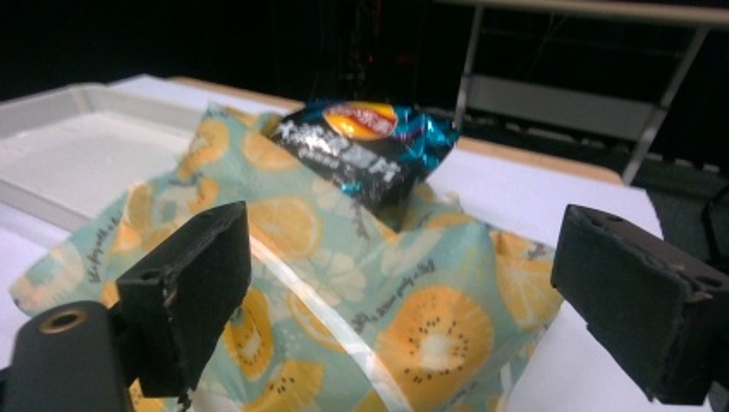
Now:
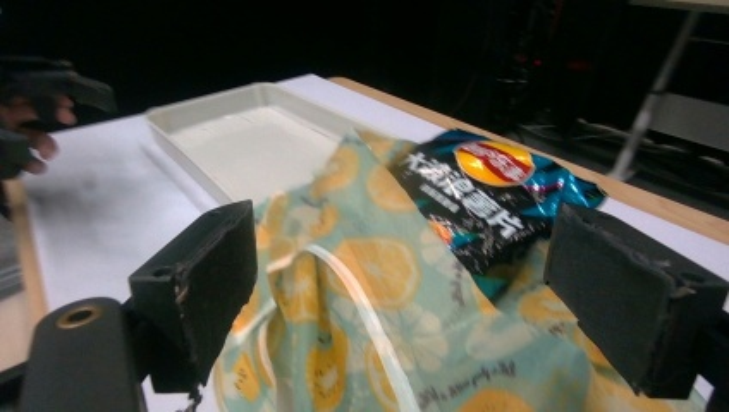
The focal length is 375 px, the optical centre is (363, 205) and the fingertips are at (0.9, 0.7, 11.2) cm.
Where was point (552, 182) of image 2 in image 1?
[416, 128]
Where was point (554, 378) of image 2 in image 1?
[468, 257]
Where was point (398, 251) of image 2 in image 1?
[292, 206]
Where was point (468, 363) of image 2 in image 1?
[388, 282]
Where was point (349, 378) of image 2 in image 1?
[277, 328]
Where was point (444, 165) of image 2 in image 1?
[316, 128]
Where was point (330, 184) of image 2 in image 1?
[201, 159]
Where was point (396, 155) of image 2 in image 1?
[266, 124]
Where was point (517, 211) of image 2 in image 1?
[393, 157]
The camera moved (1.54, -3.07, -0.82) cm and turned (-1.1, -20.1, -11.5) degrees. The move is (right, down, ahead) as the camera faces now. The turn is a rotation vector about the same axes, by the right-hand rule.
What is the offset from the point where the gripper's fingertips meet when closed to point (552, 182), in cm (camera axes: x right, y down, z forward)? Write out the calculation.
Same point in image 1: (416, 128)
Lens distortion: small
Corrected for the turn = (416, 128) rotated by (1.1, 20.1, 11.5) degrees = (581, 138)
Shift in y = 138 - 182 = -44 px
Pixels from centre = 138 - 205 = -67 px
Depth = (focal length * move down - pixels from centre * move ahead) / shift = (375 * (-3.07) - (-67) * (-0.82)) / (-44) = (-1151.25 - 54.94) / (-44) = -1206.19 / (-44) = 27.4 cm
Right of the camera = (x - centre x) * depth / focal length = (552 - 363) * 27.4 / 375 = 13.8 cm
Down from the camera = (y - centre y) * depth / focal length = (182 - 205) * 27.4 / 375 = -1.7 cm
From the fingertips = (right, down, depth) - fingertips = (13.8, -1.7, 27.4) - (0.9, 0.7, 11.2) = (12.9, -2.4, 16.2) cm
Between the fingers? no
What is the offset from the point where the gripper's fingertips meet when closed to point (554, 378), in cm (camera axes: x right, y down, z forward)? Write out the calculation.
Same point in image 1: (468, 257)
Lens distortion: small
Corrected for the turn = (468, 257) rotated by (1.1, 20.1, 11.5) degrees = (616, 296)
Shift in y = 296 - 378 = -82 px
Pixels from centre = 296 - 205 = 91 px
Depth = (focal length * move down - pixels from centre * move ahead) / shift = (375 * (-3.07) - 91 * (-0.82)) / (-82) = (-1151.25 - (-74.62)) / (-82) = -1076.63 / (-82) = 13.1 cm
Right of the camera = (x - centre x) * depth / focal length = (554 - 363) * 13.1 / 375 = 6.7 cm
Down from the camera = (y - centre y) * depth / focal length = (378 - 205) * 13.1 / 375 = 6.0 cm
From the fingertips = (right, down, depth) - fingertips = (6.7, 6.0, 13.1) - (0.9, 0.7, 11.2) = (5.8, 5.3, 1.9) cm
Between the fingers? no
